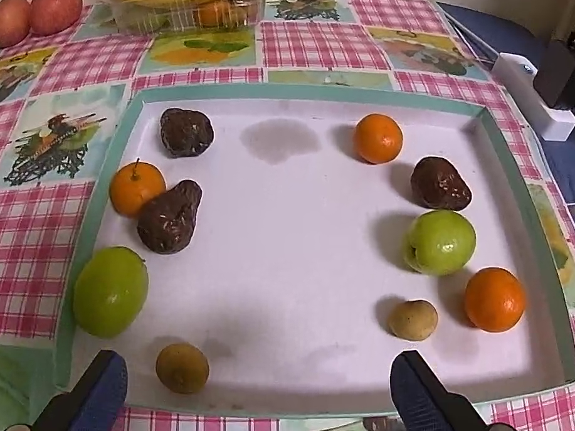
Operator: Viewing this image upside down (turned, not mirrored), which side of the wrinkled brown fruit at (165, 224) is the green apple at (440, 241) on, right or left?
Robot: Left.
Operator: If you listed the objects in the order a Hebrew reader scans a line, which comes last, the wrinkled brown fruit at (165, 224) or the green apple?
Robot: The wrinkled brown fruit.
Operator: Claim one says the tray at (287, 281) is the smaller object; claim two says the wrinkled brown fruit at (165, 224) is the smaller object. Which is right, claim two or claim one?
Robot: Claim two.
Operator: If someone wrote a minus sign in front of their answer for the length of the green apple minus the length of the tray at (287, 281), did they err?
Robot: No.
